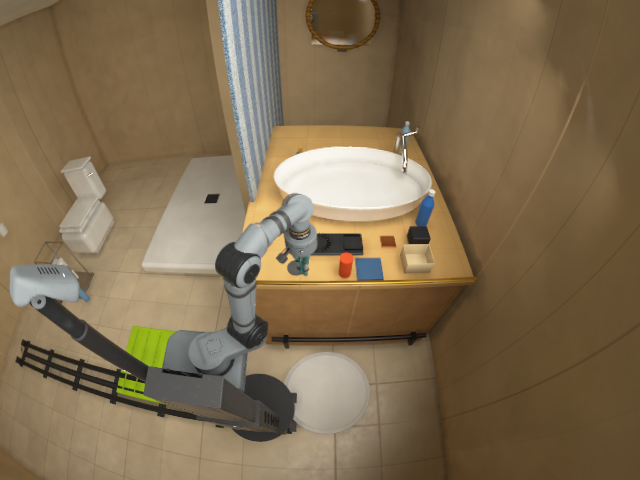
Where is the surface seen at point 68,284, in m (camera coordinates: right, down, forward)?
(-0.459, 0.081, 0.385)

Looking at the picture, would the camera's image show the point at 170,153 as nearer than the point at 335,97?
No

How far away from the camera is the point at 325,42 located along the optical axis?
2549 mm

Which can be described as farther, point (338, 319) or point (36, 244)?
point (36, 244)

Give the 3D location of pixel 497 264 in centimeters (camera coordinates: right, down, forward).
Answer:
(84.8, 11.7, 120.5)

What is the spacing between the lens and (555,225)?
2.644 feet

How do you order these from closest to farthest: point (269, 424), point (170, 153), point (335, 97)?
1. point (269, 424)
2. point (335, 97)
3. point (170, 153)

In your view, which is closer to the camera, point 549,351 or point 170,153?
point 549,351

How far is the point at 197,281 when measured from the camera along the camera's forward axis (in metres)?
2.36

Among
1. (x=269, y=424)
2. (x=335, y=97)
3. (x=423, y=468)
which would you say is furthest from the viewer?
(x=335, y=97)

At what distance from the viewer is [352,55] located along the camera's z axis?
105.93 inches

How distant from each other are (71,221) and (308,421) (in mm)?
2929

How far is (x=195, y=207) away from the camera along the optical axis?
2.76 metres

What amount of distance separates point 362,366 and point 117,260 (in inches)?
100.25

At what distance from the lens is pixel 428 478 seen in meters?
1.35

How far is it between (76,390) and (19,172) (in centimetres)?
243.2

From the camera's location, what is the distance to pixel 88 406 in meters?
1.53

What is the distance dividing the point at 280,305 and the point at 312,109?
255.5 cm

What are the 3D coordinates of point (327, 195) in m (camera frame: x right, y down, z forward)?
(0.044, -0.260, 1.683)

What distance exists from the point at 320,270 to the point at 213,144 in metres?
2.95

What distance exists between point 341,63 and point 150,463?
13.214 ft

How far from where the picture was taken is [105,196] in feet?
10.31

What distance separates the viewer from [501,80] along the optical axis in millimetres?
1026
